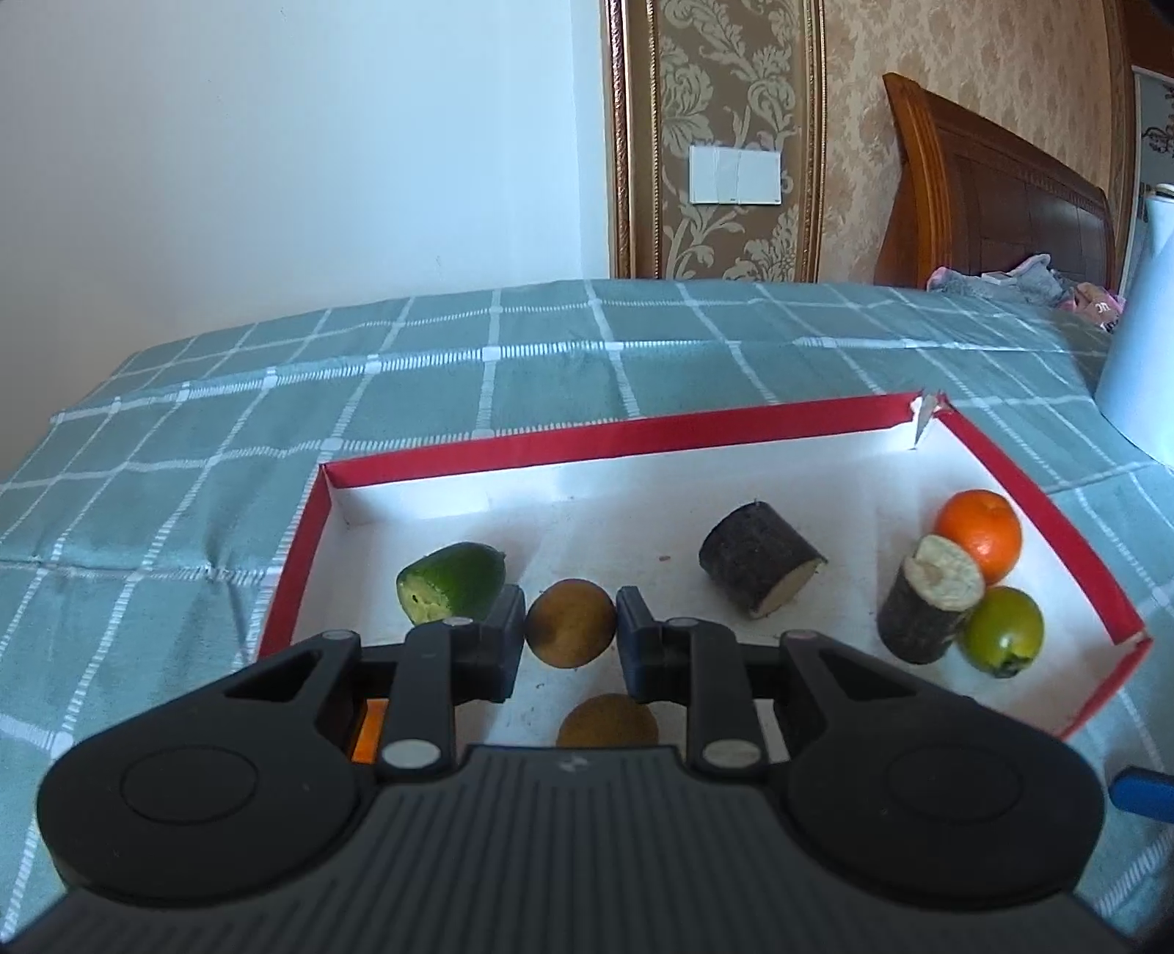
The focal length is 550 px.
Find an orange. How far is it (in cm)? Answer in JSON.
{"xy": [980, 521], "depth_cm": 17.6}
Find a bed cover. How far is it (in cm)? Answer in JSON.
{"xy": [148, 521], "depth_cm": 24.4}
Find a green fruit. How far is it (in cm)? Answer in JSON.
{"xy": [462, 577], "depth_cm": 17.8}
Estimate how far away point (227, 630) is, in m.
0.187
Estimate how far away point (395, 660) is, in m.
0.092
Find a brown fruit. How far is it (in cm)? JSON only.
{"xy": [613, 720], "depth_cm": 13.2}
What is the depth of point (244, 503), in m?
0.256
